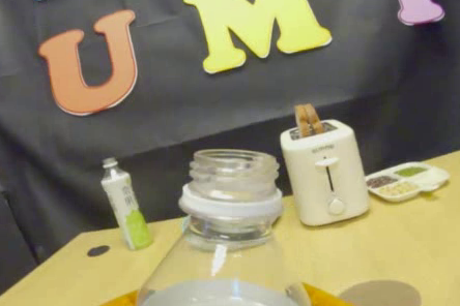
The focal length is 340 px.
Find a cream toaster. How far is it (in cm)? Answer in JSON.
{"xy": [323, 163], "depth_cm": 51.5}
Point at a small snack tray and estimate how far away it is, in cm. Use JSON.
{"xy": [406, 179], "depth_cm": 62.1}
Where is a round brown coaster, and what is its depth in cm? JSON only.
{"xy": [387, 298], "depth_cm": 29.2}
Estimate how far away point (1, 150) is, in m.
0.842
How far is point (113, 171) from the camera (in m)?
0.629
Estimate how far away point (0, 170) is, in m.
0.842
